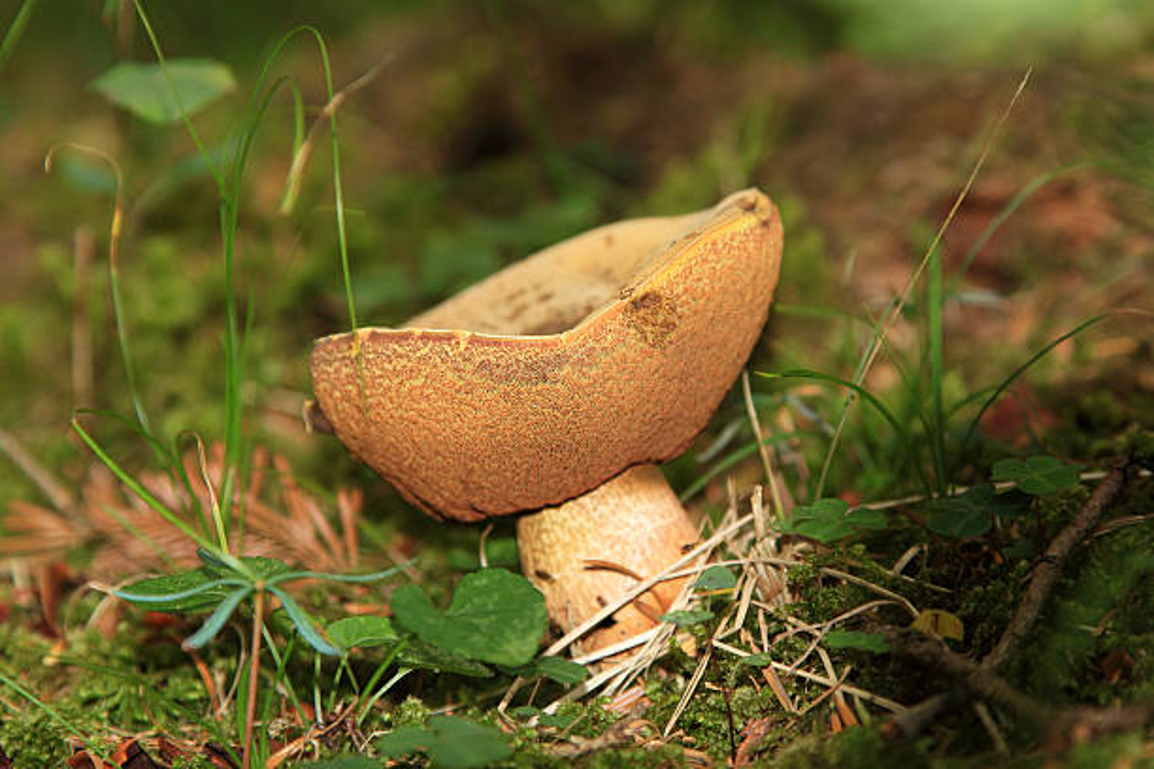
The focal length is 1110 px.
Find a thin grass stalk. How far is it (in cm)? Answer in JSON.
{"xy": [923, 264], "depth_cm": 26.3}
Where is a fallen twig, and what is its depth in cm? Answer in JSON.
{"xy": [1013, 639], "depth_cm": 20.8}
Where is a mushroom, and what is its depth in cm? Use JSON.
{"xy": [568, 396], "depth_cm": 23.1}
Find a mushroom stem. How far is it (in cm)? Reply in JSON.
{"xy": [608, 553], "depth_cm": 26.7}
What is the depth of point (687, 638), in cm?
25.6
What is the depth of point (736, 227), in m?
0.237
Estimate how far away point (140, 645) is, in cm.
28.4
